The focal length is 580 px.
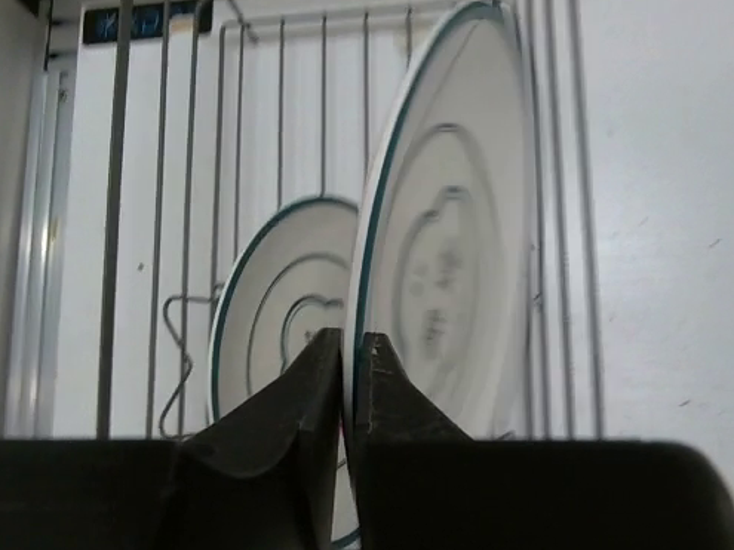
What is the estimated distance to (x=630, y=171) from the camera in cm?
38.4

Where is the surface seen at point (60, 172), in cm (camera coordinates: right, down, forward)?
(-24.5, -8.2, 46.5)

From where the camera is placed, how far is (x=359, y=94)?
42.2cm

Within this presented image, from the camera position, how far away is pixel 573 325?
0.377 m

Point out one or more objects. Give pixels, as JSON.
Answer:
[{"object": "white plate", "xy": [453, 252]}, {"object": "dark wire dish rack", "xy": [116, 215]}]

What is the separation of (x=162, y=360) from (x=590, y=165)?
0.329 m

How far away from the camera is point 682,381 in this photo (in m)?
0.361

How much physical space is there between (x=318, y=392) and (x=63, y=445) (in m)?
0.069

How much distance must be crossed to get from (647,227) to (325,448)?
33.7 centimetres

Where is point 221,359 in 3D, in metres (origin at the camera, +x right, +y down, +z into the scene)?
(-0.065, 0.038, 0.261)

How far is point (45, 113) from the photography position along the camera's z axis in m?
0.482

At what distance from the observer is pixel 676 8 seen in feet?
1.291

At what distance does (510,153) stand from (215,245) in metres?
0.255

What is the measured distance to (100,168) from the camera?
1.477 feet

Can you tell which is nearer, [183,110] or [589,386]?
[589,386]

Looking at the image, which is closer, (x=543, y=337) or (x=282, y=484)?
(x=282, y=484)

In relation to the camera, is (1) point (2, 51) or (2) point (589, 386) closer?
(2) point (589, 386)

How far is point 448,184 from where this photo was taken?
0.633 ft
